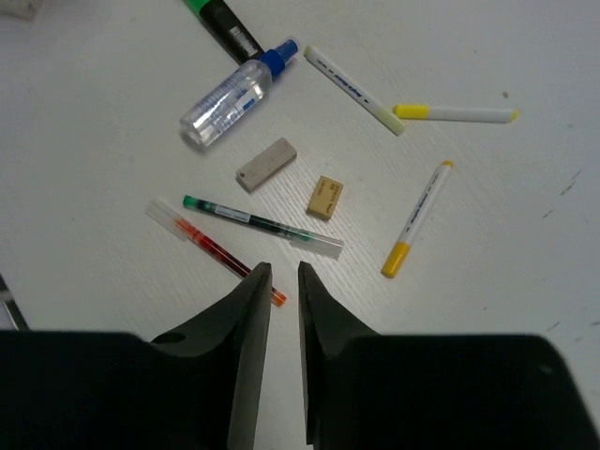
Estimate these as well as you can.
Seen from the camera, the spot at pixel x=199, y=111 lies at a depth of 30.9 cm.
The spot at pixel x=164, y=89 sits 33.8 cm from the camera.
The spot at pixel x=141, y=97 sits 33.4 cm from the camera.
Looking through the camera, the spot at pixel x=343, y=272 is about 31.8 cm away.
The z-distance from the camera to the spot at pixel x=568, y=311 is 32.9 cm.
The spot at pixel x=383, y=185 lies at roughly 33.8 cm from the camera.
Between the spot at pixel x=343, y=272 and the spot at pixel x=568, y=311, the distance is 21.0 cm.
